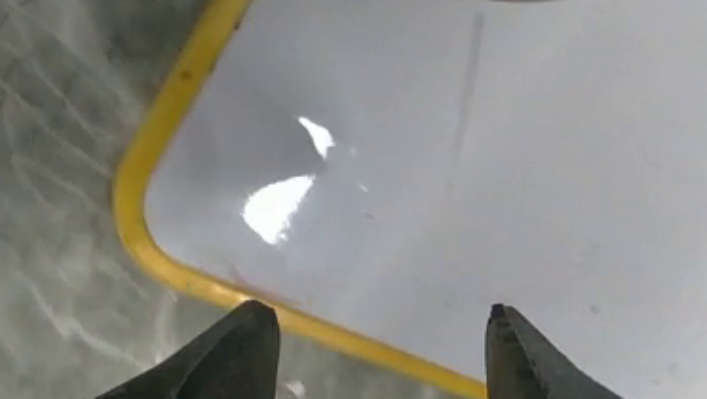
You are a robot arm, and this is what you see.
Check whether the distance from the camera to point (420, 156) is below 40 centimetres.
a. No
b. Yes
-> b. Yes
Based on this photo, what's the distance between point (80, 177) and point (445, 162)?
a. 2 centimetres
b. 8 centimetres
c. 4 centimetres
-> b. 8 centimetres
Quick one: depth of point (12, 358)?
a. 17 centimetres
b. 8 centimetres
-> a. 17 centimetres
So how far away from us is point (80, 177) in this picture?
a. 10 centimetres
b. 43 centimetres
c. 27 centimetres
d. 17 centimetres
-> d. 17 centimetres
please estimate depth for point (445, 162)
a. 20 centimetres
b. 6 centimetres
c. 13 centimetres
d. 9 centimetres
-> a. 20 centimetres
Along the viewing direction, how far away is point (162, 147)?
a. 11 centimetres
b. 17 centimetres
c. 26 centimetres
d. 40 centimetres
-> b. 17 centimetres
From the camera, how far is point (559, 314)?
a. 23 centimetres
b. 4 centimetres
c. 13 centimetres
d. 7 centimetres
-> a. 23 centimetres
From this vantage point, how far off is point (109, 130)?
a. 8 centimetres
b. 16 centimetres
-> b. 16 centimetres
